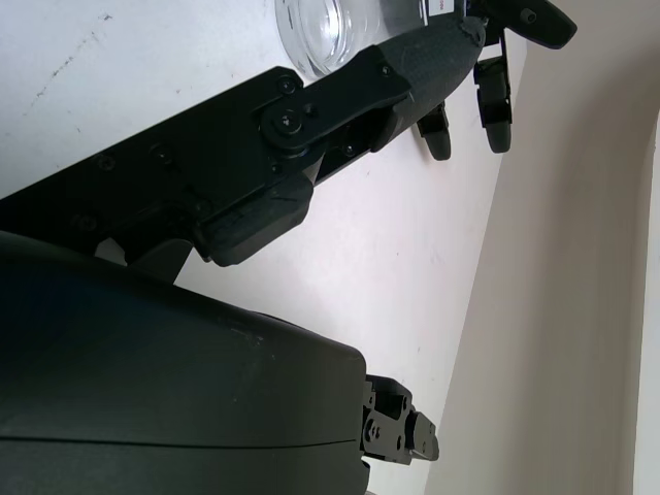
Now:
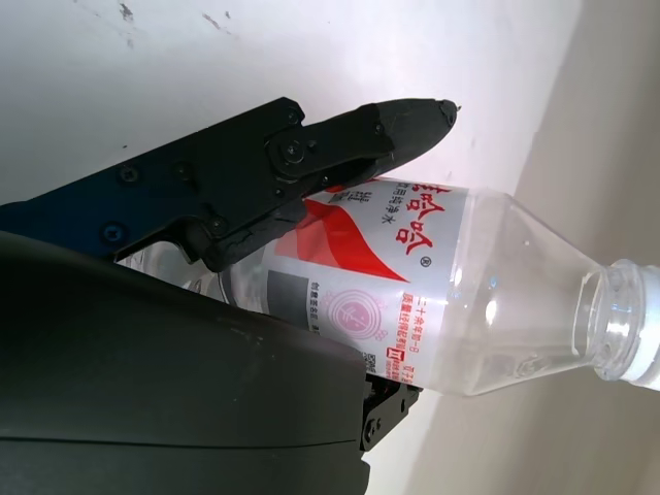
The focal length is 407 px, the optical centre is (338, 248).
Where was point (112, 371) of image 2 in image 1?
on the gripper
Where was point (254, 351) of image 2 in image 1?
on the gripper
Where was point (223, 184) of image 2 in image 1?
moved
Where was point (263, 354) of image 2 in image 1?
on the gripper
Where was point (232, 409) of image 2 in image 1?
on the gripper
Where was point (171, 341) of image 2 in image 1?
on the gripper
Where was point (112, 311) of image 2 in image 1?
on the gripper
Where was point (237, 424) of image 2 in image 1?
on the gripper
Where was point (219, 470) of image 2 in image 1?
on the gripper
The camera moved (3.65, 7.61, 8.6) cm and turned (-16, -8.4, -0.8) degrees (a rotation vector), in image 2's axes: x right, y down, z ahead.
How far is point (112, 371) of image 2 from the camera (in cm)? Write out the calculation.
Same point in image 1: it moves with the camera, so can't triangulate
Estimated depth ≈ 5.2 cm
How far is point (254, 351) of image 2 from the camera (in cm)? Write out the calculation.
Same point in image 1: it moves with the camera, so can't triangulate
Estimated depth ≈ 6.9 cm
